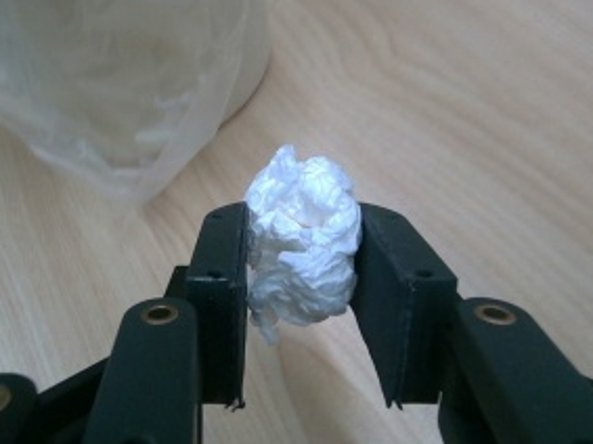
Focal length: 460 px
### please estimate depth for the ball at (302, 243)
Approx. 0.094m.

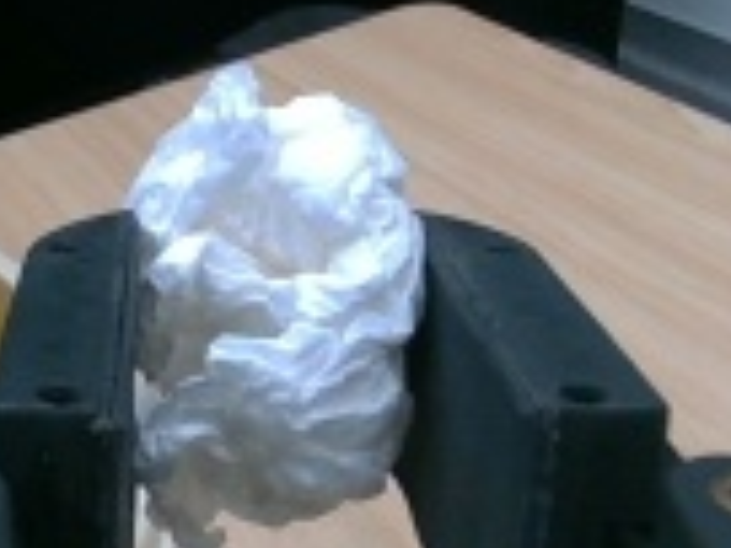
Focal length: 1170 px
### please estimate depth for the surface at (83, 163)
Approx. 0.579m.

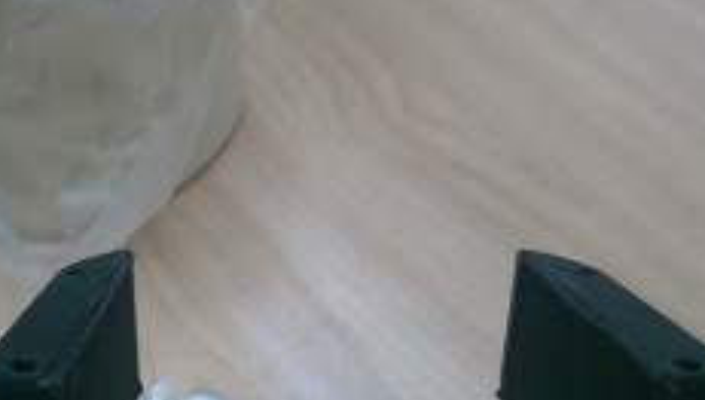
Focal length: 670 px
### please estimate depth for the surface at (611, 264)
Approx. 0.211m.

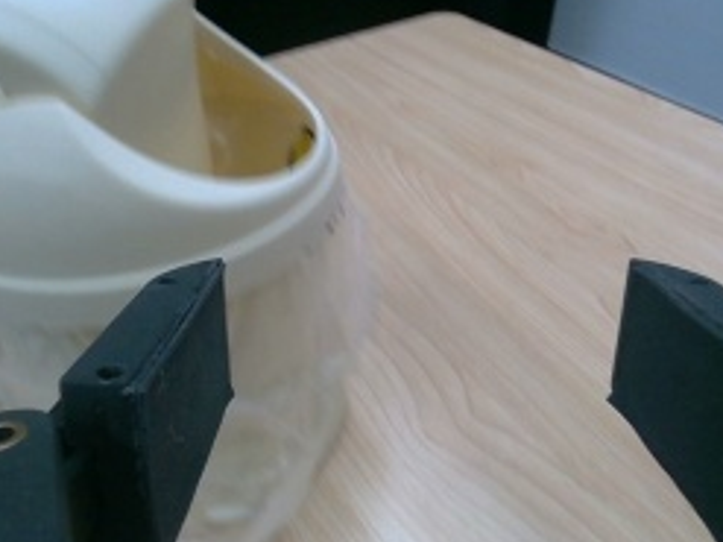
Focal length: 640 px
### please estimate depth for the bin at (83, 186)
Approx. 0.160m.

